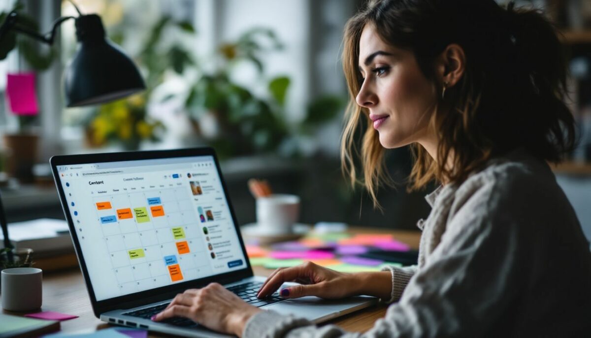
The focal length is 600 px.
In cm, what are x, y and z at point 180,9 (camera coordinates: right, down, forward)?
(-58, -80, 302)

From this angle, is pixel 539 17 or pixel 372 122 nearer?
pixel 539 17

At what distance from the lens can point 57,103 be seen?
2.30 m

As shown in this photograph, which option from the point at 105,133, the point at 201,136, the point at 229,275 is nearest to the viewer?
the point at 229,275

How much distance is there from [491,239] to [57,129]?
1975mm

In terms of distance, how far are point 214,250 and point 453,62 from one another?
57cm

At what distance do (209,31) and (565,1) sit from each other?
1747 mm

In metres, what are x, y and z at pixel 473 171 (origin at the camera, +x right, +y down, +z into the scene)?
(0.25, 0.00, 0.86)

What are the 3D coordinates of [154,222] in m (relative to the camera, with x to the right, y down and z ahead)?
(-0.25, 0.10, 1.08)

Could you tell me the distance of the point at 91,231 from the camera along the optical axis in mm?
982

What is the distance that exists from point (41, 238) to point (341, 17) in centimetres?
222

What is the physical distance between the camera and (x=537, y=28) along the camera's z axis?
0.98m

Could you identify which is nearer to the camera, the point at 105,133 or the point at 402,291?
the point at 402,291

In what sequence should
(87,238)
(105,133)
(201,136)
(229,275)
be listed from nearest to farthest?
(87,238) → (229,275) → (105,133) → (201,136)

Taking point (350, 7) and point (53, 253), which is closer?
point (53, 253)

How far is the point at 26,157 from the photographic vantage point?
2035 mm

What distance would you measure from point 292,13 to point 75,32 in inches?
77.9

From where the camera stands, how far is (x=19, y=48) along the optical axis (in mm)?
1686

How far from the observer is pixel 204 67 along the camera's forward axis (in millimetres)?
2980

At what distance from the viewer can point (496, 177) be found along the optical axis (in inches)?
31.0

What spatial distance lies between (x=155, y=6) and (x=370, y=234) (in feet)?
5.51

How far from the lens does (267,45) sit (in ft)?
10.6

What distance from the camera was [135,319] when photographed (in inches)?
36.0
